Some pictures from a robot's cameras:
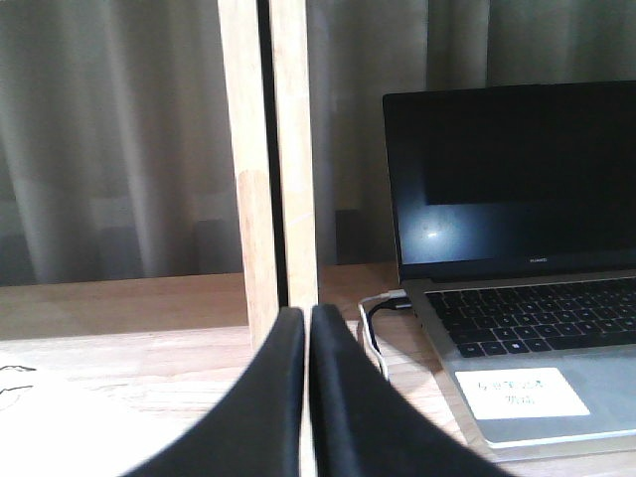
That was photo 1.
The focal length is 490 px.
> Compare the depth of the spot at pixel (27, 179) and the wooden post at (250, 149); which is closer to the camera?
the wooden post at (250, 149)
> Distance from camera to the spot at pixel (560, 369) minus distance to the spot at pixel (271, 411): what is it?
30.9 centimetres
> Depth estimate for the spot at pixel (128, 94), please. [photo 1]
58.8 centimetres
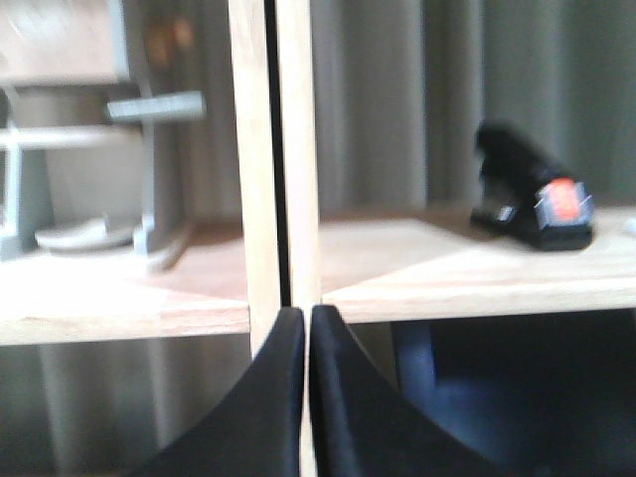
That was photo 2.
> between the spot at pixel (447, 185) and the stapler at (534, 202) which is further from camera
the spot at pixel (447, 185)
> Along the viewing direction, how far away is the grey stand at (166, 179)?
43.9 centimetres
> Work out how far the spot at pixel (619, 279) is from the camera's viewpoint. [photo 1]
50.1 centimetres
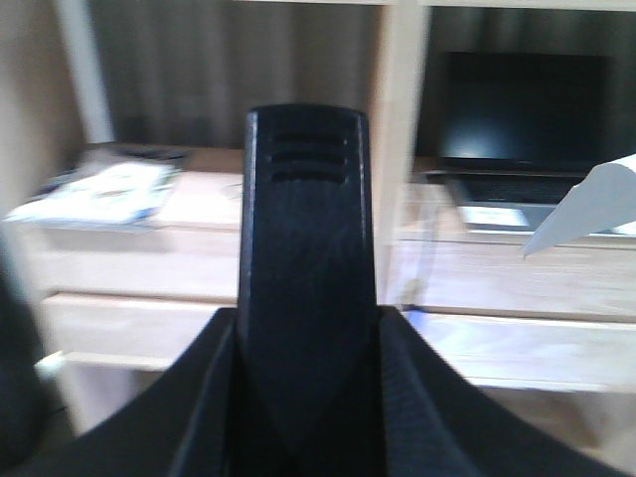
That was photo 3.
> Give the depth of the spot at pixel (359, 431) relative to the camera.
10.0 centimetres
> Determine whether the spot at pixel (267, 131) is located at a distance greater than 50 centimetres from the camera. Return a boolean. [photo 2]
false
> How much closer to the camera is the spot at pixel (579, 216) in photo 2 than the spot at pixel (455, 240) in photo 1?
18.3 centimetres
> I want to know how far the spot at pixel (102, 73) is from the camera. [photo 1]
58.0 centimetres
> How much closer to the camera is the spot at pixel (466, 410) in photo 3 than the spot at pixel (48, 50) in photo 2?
28.0 centimetres
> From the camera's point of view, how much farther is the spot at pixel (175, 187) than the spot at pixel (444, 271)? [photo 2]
15.4 centimetres
